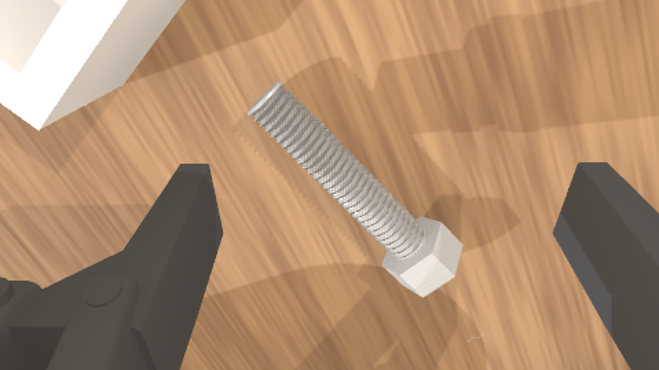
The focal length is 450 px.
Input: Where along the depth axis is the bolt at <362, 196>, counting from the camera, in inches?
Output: roughly 4.5 inches
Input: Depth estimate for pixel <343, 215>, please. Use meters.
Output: roughly 0.134 meters
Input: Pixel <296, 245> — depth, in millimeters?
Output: roughly 140 millimeters
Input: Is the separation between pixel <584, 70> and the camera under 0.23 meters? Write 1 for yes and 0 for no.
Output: 1
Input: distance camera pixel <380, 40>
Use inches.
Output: roughly 4.4 inches
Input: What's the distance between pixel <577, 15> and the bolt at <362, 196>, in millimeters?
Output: roughly 69 millimeters
